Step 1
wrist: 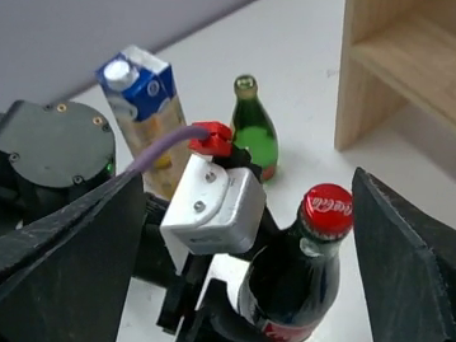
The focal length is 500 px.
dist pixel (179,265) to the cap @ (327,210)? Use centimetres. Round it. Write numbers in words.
eleven centimetres

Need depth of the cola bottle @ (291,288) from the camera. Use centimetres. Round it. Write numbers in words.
thirty-one centimetres

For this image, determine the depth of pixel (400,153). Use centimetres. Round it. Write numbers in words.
seventy-three centimetres

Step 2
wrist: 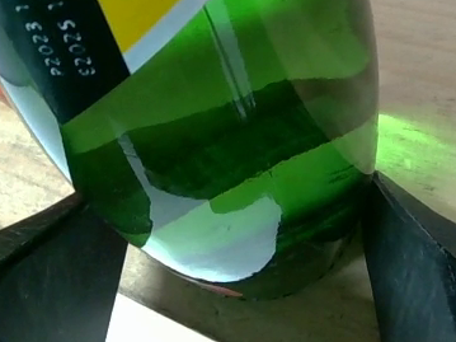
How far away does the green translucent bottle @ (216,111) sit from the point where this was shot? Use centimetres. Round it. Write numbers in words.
eight centimetres

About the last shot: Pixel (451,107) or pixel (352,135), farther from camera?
pixel (451,107)

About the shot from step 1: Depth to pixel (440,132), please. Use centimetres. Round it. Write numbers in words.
seventy-four centimetres

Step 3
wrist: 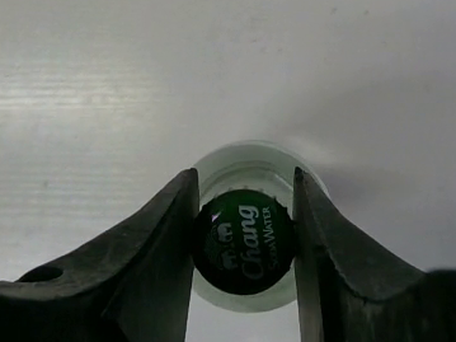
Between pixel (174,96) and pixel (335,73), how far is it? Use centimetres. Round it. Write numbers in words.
ten centimetres

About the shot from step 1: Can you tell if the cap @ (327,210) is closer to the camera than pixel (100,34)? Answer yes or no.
yes

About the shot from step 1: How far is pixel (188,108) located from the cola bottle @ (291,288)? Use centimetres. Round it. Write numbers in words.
fifty-seven centimetres

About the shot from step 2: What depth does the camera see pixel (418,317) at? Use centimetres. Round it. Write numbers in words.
eight centimetres

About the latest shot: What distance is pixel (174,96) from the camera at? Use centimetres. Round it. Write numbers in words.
thirty centimetres

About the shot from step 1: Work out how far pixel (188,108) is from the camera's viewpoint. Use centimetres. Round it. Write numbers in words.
eighty-four centimetres

